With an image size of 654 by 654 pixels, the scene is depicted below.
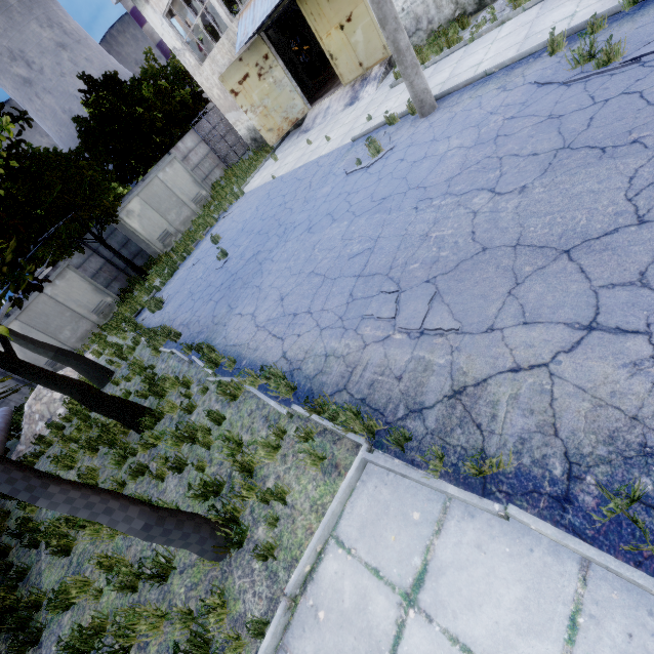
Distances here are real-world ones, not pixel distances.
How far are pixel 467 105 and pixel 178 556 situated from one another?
10336 millimetres

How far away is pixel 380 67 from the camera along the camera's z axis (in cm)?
1400

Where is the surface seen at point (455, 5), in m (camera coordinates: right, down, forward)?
(4.50, -11.25, 11.48)

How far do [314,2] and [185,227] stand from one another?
1341 cm

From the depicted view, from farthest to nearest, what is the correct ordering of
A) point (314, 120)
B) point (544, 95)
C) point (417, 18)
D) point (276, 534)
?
point (314, 120)
point (417, 18)
point (544, 95)
point (276, 534)

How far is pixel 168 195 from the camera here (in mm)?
20323

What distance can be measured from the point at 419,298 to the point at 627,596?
11.2 ft

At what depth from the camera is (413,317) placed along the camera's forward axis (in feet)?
15.0

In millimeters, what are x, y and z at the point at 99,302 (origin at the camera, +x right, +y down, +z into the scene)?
(-12800, -1362, 18480)

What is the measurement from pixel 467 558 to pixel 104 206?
2037 cm

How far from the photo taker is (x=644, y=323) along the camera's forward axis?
114 inches

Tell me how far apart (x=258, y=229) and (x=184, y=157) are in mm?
17330

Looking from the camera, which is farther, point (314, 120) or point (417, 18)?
point (314, 120)

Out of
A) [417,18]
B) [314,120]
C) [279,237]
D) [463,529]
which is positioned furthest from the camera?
[314,120]

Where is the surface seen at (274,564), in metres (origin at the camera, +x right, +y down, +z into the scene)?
(-0.59, 2.65, 3.67)

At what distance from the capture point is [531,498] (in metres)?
2.65

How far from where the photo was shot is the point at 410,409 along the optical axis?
3786 mm

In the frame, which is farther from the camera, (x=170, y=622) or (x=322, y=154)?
(x=322, y=154)

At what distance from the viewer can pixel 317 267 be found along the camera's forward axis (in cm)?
731

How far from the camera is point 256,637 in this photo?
10.4 feet

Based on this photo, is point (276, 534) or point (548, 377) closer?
point (548, 377)

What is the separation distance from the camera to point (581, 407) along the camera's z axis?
281 centimetres

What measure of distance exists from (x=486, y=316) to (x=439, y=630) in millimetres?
3013
